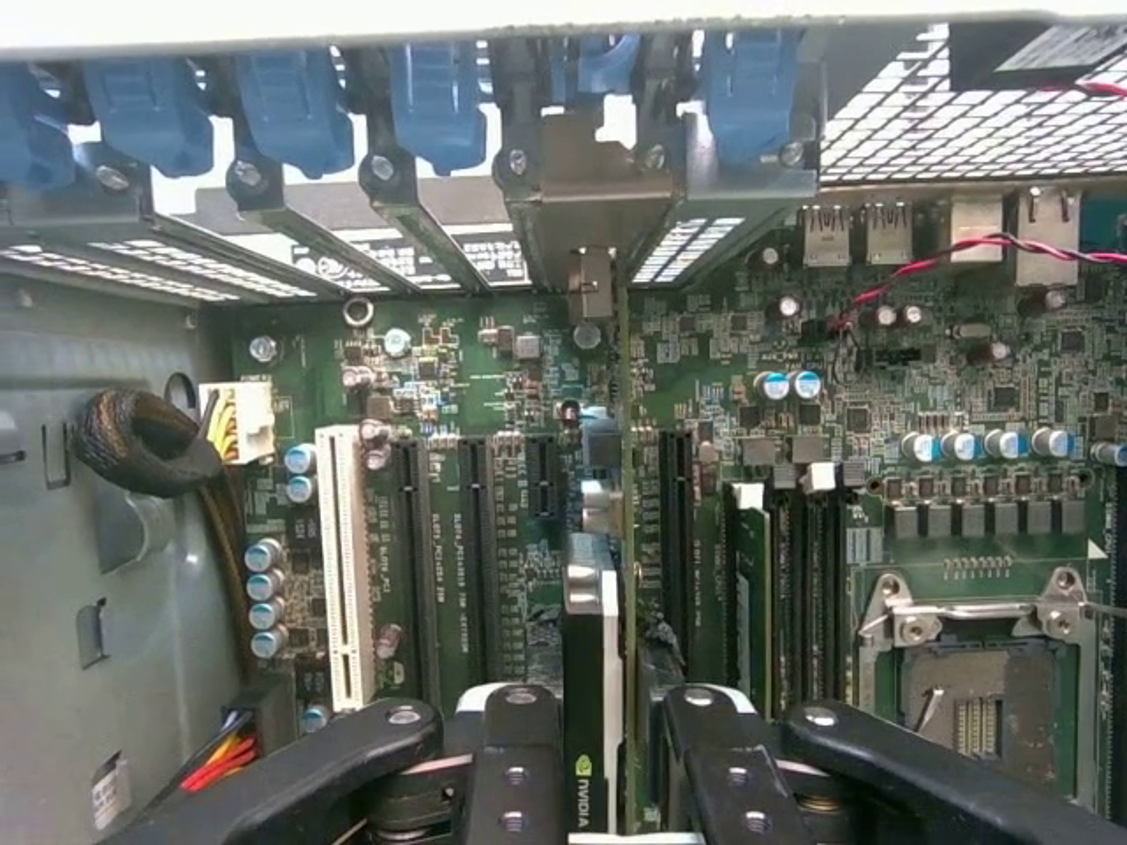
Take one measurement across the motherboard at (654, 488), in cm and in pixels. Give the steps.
Actual size ≈ 26.5 cm
Opposite edges: (279, 450), (1115, 535)
Size in pixels = √((1115 − 279)² + (535 − 450)²) = 840 px
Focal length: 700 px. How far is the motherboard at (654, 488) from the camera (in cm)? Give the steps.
Depth = focal length × actual size ÷ size in pixels = 700 × 26.5 ÷ 840 = 22.1 cm
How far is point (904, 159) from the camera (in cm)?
15.8
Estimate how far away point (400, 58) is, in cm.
8.7
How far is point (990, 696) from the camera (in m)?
0.219
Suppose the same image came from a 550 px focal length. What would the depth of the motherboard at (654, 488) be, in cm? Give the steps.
Depth = focal length × actual size ÷ size in pixels = 550 × 26.5 ÷ 840 = 17.4 cm
